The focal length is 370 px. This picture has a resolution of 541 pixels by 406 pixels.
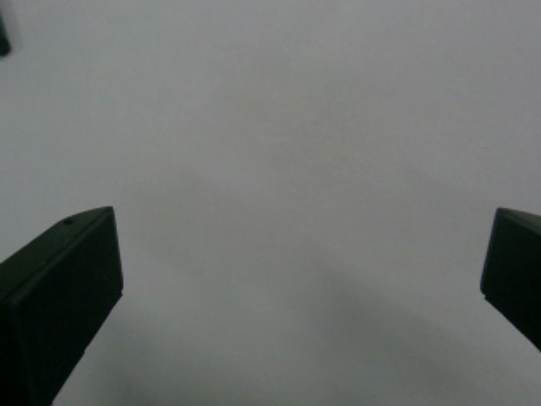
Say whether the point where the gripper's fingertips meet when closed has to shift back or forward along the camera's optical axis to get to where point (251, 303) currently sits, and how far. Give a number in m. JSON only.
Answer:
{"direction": "forward", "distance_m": 0.037}

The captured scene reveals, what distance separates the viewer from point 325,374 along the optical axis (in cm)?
14.0

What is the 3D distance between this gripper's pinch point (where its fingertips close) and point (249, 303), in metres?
0.053

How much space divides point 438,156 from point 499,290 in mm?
91

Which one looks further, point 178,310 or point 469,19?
point 469,19

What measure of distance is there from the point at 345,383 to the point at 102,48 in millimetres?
206

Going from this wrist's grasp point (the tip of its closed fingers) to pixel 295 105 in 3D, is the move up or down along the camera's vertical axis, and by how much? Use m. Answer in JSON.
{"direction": "up", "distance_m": 0.054}

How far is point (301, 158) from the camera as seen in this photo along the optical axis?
0.171 metres

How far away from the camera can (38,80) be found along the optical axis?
0.196m

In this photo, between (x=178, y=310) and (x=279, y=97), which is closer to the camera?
(x=178, y=310)

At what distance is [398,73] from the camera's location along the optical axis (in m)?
0.184

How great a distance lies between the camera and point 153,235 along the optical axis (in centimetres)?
16.2

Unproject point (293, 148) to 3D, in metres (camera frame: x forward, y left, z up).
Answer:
(0.173, -0.011, 0.026)

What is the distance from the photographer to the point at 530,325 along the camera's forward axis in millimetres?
82

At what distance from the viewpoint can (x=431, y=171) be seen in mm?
165

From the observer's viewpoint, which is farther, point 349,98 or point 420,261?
point 349,98

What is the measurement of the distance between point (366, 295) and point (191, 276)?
0.237ft

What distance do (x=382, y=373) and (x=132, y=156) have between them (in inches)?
5.67

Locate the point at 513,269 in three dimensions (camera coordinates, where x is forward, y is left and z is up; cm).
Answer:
(8.5, -5.6, -1.5)

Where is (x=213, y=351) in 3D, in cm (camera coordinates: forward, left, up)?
(14.5, 2.2, -5.8)

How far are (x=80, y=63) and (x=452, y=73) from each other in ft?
0.640

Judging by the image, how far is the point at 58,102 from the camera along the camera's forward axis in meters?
0.190

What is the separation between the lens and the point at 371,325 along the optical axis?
5.70 inches

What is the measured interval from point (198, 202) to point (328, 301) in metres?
0.071

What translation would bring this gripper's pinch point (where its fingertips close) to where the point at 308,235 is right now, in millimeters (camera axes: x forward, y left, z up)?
(46, -9, -8)
